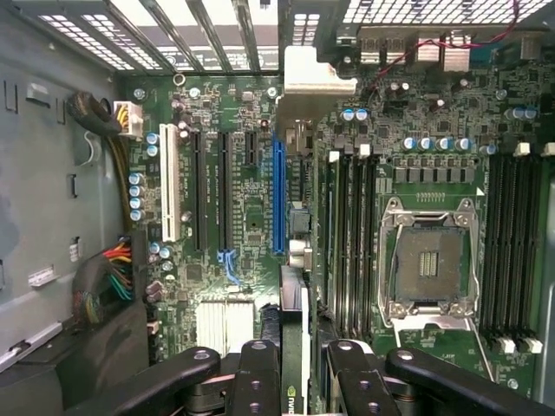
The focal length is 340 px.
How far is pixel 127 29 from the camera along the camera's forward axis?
17.6 cm

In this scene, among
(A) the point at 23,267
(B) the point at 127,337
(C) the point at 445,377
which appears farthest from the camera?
(B) the point at 127,337

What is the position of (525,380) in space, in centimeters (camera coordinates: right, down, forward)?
(20.1, 13.6, 27.4)

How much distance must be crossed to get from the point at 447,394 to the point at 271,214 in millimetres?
189

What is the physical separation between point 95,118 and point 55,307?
0.11 meters

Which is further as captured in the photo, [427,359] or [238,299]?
[238,299]

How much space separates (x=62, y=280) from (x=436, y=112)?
10.82 inches

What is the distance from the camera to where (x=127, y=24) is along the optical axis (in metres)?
0.17

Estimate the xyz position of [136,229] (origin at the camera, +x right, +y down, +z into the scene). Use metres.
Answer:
(-0.107, 0.013, 0.261)

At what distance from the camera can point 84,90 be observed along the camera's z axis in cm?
21.4

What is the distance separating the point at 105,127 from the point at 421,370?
0.20 metres

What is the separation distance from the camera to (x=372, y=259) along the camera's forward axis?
0.26 m

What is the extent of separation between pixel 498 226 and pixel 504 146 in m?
0.06

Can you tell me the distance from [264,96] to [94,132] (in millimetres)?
119

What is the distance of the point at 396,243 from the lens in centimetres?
26.2

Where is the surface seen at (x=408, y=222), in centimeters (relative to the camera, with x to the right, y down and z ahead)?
(10.0, 0.8, 25.8)

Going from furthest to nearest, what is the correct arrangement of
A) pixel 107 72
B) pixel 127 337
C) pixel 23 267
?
pixel 107 72 > pixel 127 337 > pixel 23 267

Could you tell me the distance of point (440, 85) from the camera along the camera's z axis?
252mm

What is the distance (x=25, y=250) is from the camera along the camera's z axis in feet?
0.55

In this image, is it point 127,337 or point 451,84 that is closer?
point 127,337

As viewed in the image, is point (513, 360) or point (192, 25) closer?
point (192, 25)

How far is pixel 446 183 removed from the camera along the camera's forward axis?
25.9 cm

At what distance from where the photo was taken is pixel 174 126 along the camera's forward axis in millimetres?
248
